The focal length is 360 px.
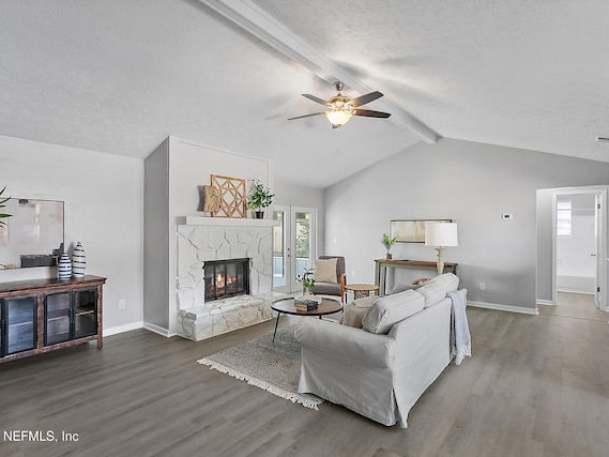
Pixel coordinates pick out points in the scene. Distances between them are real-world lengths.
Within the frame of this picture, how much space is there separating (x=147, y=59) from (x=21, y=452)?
3.03 m

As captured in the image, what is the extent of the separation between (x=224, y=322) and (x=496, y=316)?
4112 millimetres

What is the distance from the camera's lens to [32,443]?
7.64ft

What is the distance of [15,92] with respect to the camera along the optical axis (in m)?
3.22

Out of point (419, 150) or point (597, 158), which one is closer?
point (597, 158)

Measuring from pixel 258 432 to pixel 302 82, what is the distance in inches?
133

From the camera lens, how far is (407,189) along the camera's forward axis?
22.9ft

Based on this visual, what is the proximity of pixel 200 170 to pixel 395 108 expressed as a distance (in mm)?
2761

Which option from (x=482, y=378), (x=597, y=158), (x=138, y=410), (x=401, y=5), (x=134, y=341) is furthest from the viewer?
(x=597, y=158)

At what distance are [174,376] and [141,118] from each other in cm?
274

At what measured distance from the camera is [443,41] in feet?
7.99

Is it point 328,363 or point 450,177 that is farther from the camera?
point 450,177

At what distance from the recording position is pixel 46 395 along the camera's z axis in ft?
9.75

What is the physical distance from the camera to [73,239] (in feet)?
13.9

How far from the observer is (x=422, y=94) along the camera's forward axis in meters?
3.92

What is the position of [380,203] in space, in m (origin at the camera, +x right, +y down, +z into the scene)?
(1.54, -0.50, 7.34)

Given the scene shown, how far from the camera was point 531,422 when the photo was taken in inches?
101

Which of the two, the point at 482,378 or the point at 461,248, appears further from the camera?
the point at 461,248

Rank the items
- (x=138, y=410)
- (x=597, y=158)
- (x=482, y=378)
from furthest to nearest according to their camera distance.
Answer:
(x=597, y=158) > (x=482, y=378) > (x=138, y=410)

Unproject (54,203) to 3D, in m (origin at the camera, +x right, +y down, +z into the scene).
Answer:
(-2.83, -0.28, 4.07)

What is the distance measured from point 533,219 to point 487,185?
34.8 inches

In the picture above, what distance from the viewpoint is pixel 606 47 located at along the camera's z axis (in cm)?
203

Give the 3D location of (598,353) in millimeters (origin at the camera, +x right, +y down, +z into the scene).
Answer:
(3199, 1361, 3948)
